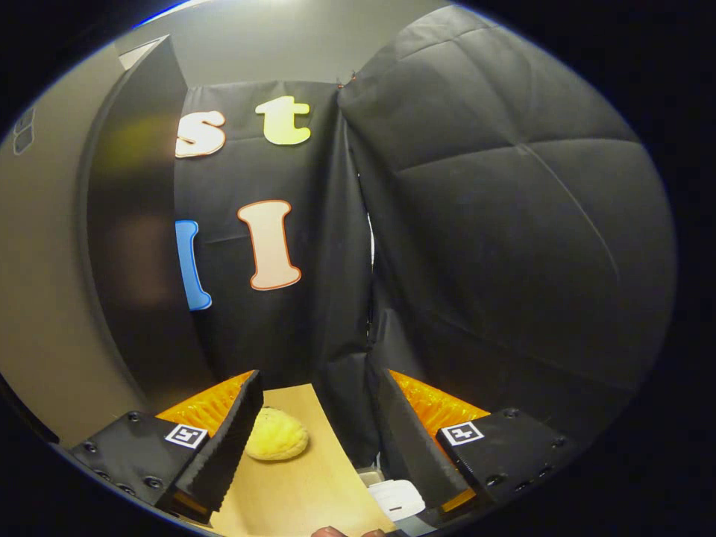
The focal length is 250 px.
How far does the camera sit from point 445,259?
1.580 feet

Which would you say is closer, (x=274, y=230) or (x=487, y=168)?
(x=487, y=168)

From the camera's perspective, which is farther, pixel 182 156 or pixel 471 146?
pixel 182 156

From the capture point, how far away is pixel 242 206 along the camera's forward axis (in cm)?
64.8

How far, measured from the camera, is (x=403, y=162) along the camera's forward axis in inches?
20.61

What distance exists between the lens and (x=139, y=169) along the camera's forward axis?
225 millimetres

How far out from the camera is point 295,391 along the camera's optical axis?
0.686 meters

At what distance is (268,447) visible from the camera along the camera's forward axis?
0.347m

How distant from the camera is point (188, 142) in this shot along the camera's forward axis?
52.4 cm

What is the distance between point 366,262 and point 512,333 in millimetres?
532

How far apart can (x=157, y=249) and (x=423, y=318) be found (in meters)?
0.618

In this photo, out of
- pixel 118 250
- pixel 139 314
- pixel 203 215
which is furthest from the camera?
pixel 203 215

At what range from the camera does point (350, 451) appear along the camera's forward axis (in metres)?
0.745

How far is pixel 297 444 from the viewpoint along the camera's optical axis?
381mm

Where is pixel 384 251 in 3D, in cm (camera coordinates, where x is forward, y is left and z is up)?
(71.8, -8.1, 5.7)

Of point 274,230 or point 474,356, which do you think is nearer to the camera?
point 474,356

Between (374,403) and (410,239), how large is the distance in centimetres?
69.9

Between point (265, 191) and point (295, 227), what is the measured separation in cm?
16.8

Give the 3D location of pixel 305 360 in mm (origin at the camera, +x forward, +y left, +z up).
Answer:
(788, 181, -379)

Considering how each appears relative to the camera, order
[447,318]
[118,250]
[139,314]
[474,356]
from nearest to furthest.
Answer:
1. [118,250]
2. [139,314]
3. [474,356]
4. [447,318]

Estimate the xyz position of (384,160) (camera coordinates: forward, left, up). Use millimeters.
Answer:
(589, -82, 331)

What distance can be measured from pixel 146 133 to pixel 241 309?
0.607m

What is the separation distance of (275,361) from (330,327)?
9.21 inches
